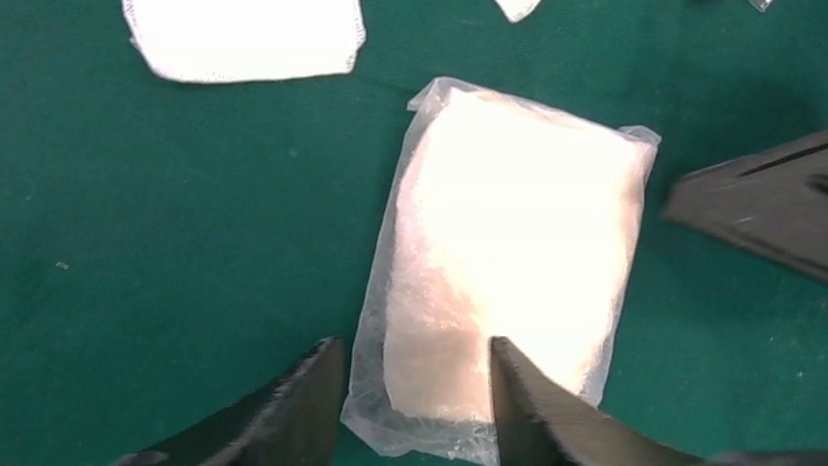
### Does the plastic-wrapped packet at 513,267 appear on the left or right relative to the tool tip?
right

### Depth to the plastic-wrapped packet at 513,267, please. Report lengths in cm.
approximately 17.1 cm

